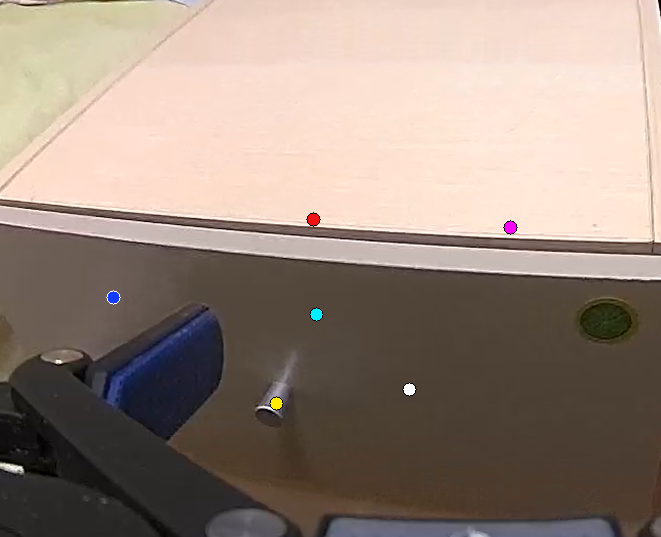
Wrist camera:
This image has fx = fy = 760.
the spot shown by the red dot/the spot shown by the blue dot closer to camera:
spot shown by the red dot
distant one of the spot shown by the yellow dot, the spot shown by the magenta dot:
spot shown by the yellow dot
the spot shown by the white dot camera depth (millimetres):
378
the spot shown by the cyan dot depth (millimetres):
369
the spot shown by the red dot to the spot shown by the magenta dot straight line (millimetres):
93
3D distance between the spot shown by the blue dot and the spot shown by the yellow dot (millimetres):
107
